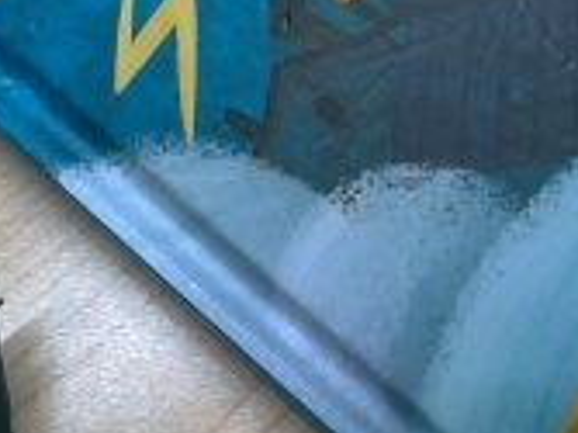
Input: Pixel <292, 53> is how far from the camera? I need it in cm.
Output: 9.0 centimetres
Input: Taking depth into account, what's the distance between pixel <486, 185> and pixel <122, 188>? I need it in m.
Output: 0.044 metres
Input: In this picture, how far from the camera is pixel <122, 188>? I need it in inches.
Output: 3.7 inches
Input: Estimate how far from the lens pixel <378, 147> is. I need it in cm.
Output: 8.7 centimetres
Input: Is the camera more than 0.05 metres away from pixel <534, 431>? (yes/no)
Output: Yes
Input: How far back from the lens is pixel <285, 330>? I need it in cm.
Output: 8.8 centimetres
